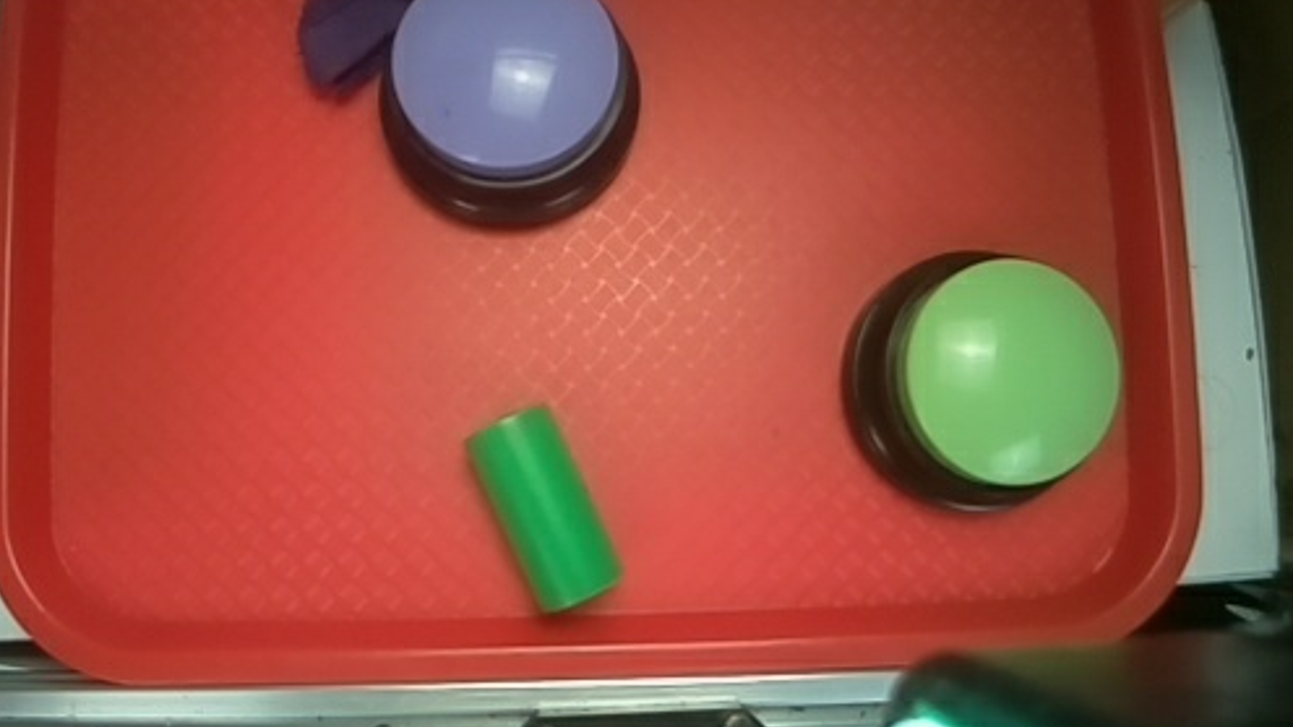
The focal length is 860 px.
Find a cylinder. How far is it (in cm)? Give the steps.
Position in the image: (540, 509)
Edges: (503, 421), (588, 603)
Size in pixels = sqrt((588 - 503)^2 + (603 - 421)^2) = 201 px
Actual size: about 6.3 cm
Depth = focal length * actual size / size in pixels = 860 * 6.3 / 201 = 27.0 cm
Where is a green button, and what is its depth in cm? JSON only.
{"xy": [1004, 376], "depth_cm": 26.5}
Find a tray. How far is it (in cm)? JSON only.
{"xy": [170, 366], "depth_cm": 28.9}
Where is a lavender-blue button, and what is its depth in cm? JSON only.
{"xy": [509, 82], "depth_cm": 25.6}
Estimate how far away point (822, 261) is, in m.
0.299
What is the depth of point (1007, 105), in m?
0.304
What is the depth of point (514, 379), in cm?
29.3
